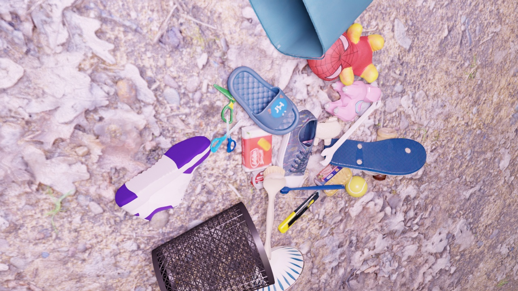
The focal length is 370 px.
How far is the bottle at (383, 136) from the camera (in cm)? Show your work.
Opposite edges: (387, 127), (382, 180)
Physical span parallel to the image plane ≈ 16.3 cm
Span in the image = √((387 − 382)² + (180 − 127)²) = 53 px
Distance = focal length × physical span / span in the image = 370 × 16.3 / 53 = 113.8 cm
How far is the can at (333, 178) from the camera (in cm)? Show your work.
Opposite edges: (323, 191), (349, 168)
Physical span parallel to the image plane ≈ 10.0 cm
Span in the image = √((349 − 323)² + (191 − 168)²) = 35 px
Distance = focal length × physical span / span in the image = 370 × 10.0 / 35 = 105.7 cm
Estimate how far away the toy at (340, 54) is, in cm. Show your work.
Opposite edges: (307, 61), (384, 40)
Physical span parallel to the image plane ≈ 19.6 cm
Span in the image = √((384 − 307)² + (61 − 40)²) = 80 px
Distance = focal length × physical span / span in the image = 370 × 19.6 / 80 = 90.7 cm
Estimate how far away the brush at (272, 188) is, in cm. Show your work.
Opposite edges: (271, 165), (270, 258)
Physical span parallel to the image plane ≈ 24.6 cm
Span in the image = √((271 − 270)² + (258 − 165)²) = 93 px
Distance = focal length × physical span / span in the image = 370 × 24.6 / 93 = 97.9 cm
